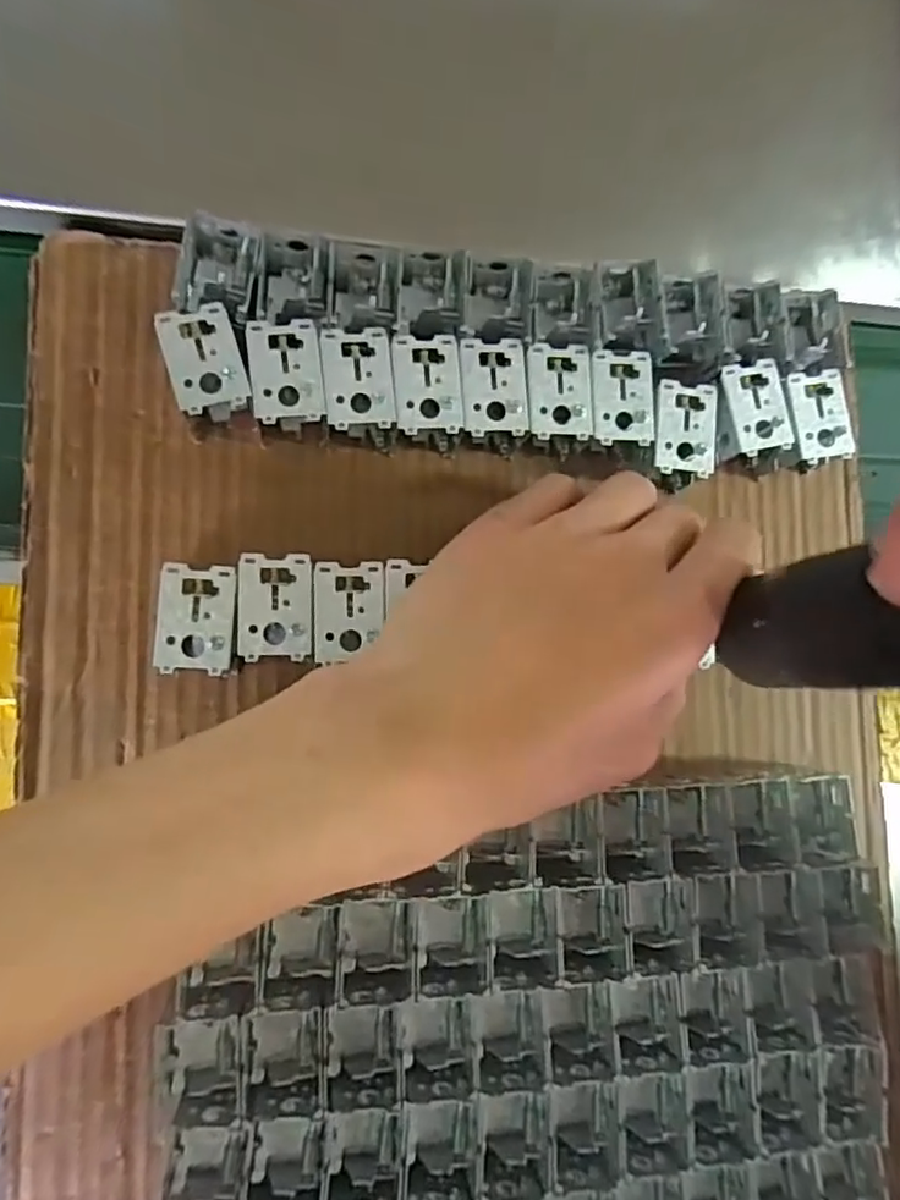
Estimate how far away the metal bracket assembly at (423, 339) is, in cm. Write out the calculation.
Edges: (427, 251), (435, 448)
Physical size ≈ 6.9 cm
Size in pixels = sqrt((435 - 427)^2 + (448 - 251)^2) = 197 px
Focal length ≈ 730 px
Distance = focal length * physical size / size in pixels = 730 * 6.9 / 197 = 25.6 cm
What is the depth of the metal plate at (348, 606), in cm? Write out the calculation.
Edges: (334, 562), (334, 662)
Physical size ≈ 3.2 cm
Size in pixels = 662 - 562 = 100 px
Distance = focal length * physical size / size in pixels = 730 * 3.2 / 100 = 23.4 cm
